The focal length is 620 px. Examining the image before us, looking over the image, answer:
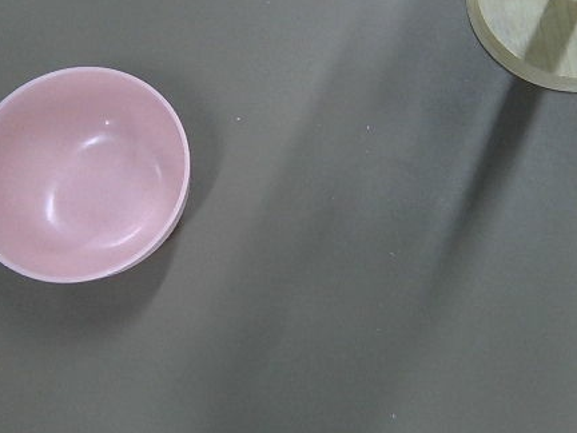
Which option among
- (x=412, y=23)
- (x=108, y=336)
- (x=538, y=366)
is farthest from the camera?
(x=412, y=23)

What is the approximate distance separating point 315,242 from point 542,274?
153 mm

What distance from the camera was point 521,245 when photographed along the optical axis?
1.327 ft

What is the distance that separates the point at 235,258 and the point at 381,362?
0.387ft

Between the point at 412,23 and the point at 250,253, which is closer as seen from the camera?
the point at 250,253

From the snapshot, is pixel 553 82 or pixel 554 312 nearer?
pixel 554 312

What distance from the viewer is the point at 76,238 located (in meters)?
0.422

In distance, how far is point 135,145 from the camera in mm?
435

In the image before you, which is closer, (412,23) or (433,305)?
(433,305)

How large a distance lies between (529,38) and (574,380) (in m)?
0.238

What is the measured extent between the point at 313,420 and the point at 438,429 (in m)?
0.079

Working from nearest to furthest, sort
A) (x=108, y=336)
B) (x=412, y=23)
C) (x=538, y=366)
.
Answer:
(x=538, y=366) → (x=108, y=336) → (x=412, y=23)

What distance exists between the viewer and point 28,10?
476 millimetres

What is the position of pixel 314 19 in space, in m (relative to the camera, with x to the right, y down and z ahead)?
(0.019, -0.146, 0.458)

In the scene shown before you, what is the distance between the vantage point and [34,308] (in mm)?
420

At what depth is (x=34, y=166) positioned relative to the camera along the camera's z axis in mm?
424

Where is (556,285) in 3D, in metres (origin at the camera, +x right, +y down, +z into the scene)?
(0.177, 0.046, 0.396)

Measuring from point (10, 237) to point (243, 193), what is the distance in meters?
0.148

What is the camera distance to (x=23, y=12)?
18.74 inches

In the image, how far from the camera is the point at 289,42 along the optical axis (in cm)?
45.5

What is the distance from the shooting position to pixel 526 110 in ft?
1.407

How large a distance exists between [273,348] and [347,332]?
49 mm

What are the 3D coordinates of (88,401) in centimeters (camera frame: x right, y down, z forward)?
(-12.5, 11.7, 40.0)
